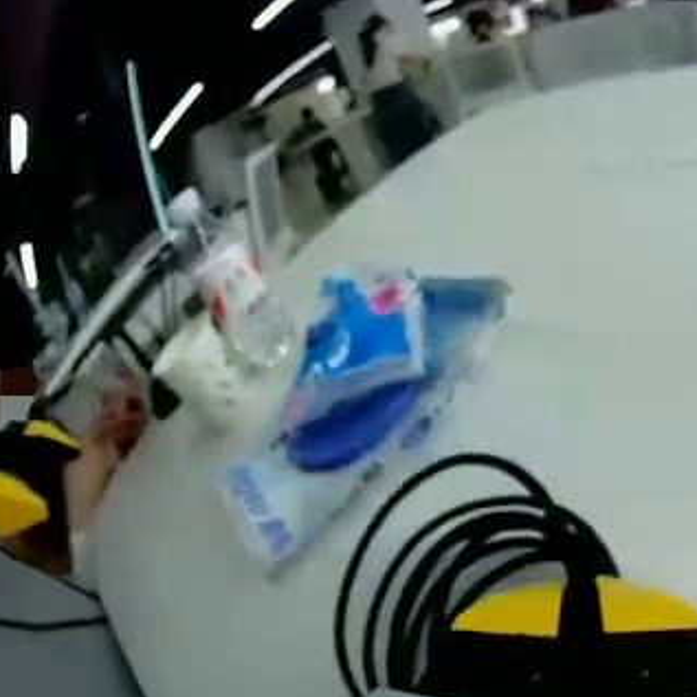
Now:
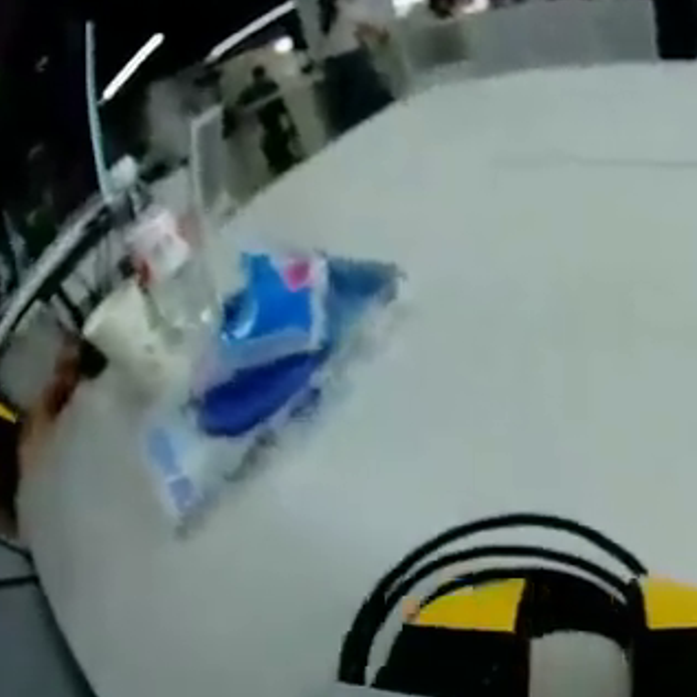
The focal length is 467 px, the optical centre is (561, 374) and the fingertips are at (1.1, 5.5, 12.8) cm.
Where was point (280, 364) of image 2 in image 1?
[378, 394]
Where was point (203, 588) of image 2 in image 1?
[299, 630]
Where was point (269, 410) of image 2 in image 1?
[372, 442]
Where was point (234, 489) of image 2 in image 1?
[337, 527]
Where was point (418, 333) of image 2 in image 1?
[524, 354]
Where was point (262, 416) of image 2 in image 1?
[365, 449]
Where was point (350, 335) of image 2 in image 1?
[456, 358]
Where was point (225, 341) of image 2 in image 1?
[319, 373]
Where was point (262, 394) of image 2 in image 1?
[362, 426]
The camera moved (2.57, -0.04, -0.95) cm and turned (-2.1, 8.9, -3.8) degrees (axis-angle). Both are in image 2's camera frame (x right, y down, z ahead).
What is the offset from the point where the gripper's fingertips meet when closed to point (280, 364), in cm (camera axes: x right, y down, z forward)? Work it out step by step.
In image 1: (378, 394)
Lens distortion: too large to triangulate
Depth ≈ 23.8 cm
Right of the camera ≈ -16.5 cm
Down from the camera ≈ -0.5 cm
Offset = (right, down, depth) − fingertips = (-16.5, -0.5, 23.8) − (1.1, 5.5, 12.8) = (-17.6, -6.0, 11.0) cm
Is that point where the fingertips would close? no
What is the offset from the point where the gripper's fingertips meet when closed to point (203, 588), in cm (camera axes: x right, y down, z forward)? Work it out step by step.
In image 1: (299, 630)
Lens distortion: too large to triangulate
Depth ≈ 16.4 cm
Right of the camera ≈ -18.0 cm
Down from the camera ≈ 10.8 cm
Offset = (right, down, depth) − fingertips = (-18.0, 10.8, 16.4) − (1.1, 5.5, 12.8) = (-19.1, 5.3, 3.6) cm
Is that point where the fingertips would close? no
